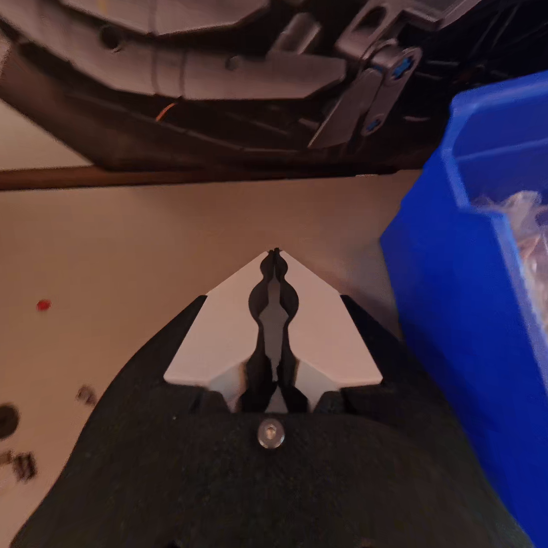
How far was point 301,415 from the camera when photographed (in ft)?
0.173

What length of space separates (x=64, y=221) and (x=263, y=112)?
0.185 meters

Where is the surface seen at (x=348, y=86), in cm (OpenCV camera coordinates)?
(3.4, -8.5, 10.5)

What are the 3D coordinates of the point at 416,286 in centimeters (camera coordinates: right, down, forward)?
(7.1, 0.6, 11.5)

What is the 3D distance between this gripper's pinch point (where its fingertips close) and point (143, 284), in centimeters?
10.5

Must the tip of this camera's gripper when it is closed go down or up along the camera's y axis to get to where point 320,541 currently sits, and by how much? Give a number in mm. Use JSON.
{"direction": "down", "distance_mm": 58}

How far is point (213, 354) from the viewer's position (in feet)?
0.231

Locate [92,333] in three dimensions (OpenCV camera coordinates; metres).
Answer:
(-0.136, 0.045, 0.173)

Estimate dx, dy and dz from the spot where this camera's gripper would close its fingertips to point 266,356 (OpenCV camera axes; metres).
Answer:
(-0.005, 0.072, 0.005)

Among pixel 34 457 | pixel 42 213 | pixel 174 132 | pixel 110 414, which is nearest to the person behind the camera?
pixel 110 414

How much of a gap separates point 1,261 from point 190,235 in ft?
0.531

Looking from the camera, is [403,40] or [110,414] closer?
[110,414]

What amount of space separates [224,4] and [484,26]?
0.297 ft

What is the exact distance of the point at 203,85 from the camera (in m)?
0.108

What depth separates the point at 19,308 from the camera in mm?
182

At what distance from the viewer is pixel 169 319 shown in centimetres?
16.9

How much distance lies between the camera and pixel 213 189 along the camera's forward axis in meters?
0.181

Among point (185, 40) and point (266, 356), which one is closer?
point (185, 40)

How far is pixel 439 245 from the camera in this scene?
0.086 meters

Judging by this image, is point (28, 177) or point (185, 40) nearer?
point (185, 40)

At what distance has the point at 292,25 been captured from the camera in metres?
0.083

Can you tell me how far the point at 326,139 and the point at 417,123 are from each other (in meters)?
0.048

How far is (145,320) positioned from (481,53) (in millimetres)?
228

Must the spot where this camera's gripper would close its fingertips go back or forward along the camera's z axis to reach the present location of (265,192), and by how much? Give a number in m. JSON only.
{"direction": "forward", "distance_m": 0.024}

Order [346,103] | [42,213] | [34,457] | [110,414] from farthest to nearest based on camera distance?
[42,213] → [34,457] → [346,103] → [110,414]

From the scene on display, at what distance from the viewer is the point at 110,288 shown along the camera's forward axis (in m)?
0.177

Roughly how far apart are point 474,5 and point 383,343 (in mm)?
114
